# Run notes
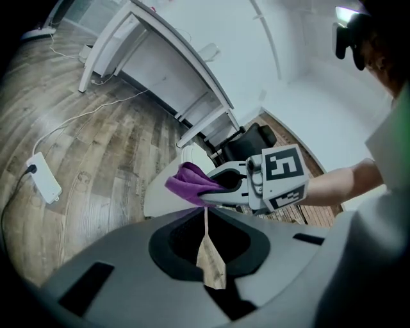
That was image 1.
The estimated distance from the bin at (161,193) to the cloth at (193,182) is 0.29 m.
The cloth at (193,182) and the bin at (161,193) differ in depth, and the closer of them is the cloth.
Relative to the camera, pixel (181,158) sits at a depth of 0.37 m.
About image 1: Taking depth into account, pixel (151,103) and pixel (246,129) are 1.73 m apart.
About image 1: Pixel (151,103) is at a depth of 1.15 m.
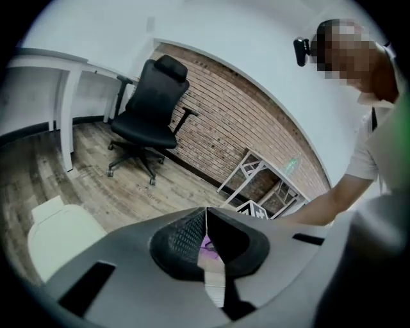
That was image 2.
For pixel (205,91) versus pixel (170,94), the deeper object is pixel (205,91).
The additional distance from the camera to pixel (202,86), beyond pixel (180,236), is 0.94 m.
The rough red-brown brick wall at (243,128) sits 1.13 m from the camera.
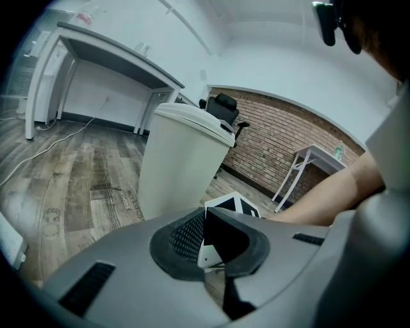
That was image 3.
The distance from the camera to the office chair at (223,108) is 1.35 m.
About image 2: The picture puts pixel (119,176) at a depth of 0.66 m.
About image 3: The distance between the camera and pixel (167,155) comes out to 0.21 m.
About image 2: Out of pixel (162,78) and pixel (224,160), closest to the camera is pixel (162,78).
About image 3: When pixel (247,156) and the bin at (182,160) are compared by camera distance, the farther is pixel (247,156).
